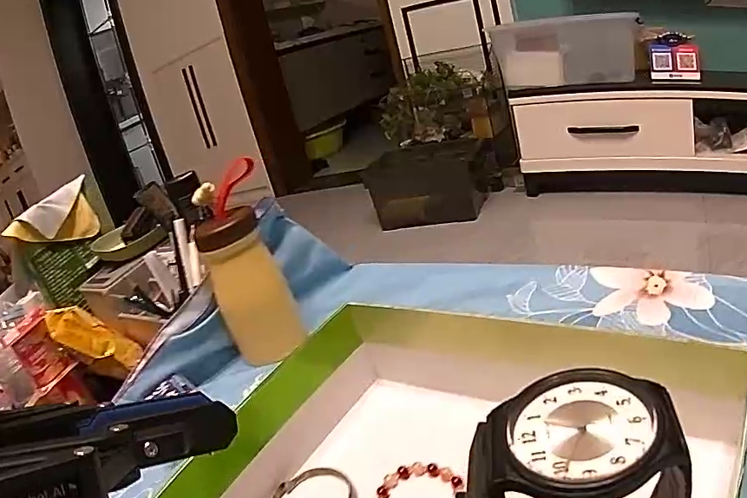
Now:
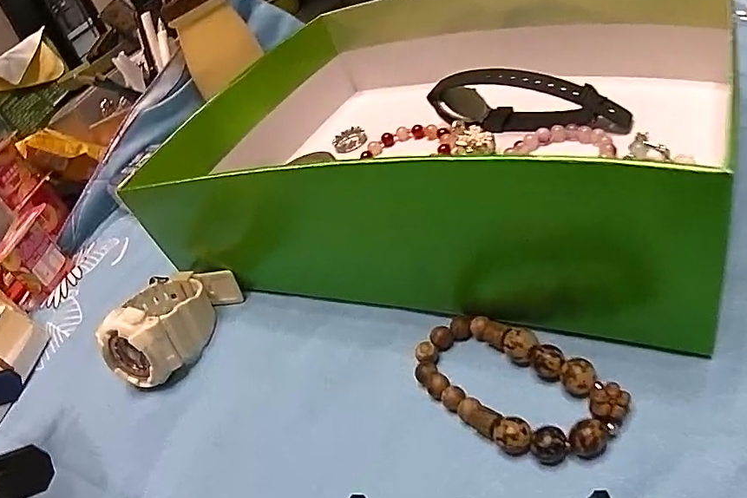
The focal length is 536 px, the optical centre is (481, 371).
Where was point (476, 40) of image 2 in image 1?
[498, 369]
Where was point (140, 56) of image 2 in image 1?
[172, 255]
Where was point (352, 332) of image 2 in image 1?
out of view
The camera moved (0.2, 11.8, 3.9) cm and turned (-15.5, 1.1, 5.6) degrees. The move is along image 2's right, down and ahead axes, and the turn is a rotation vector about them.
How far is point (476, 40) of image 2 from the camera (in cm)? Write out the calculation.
In image 1: (498, 369)
Lens distortion: too large to triangulate
Depth ≈ 29.7 cm
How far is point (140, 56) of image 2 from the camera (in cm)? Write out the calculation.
In image 1: (172, 255)
Lens distortion: too large to triangulate
Depth ≈ 40.6 cm
